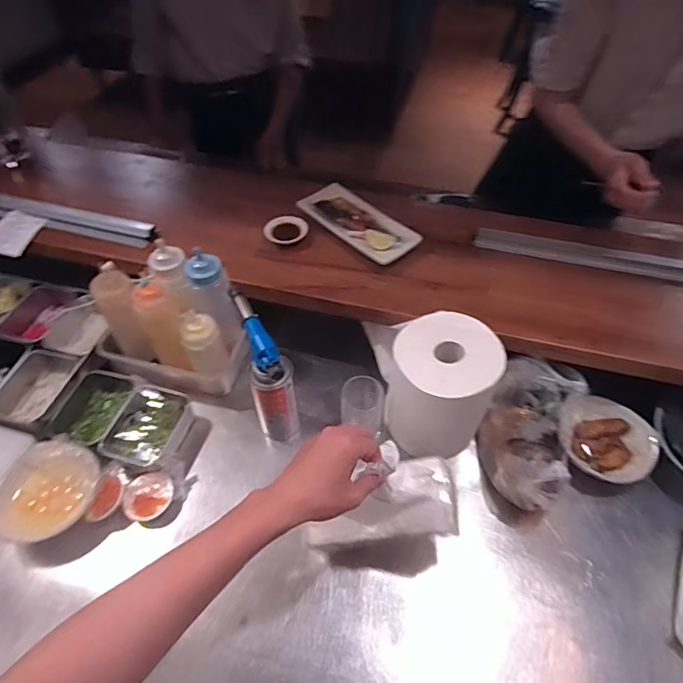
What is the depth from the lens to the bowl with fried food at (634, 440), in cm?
78.5
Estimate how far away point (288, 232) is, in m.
0.883
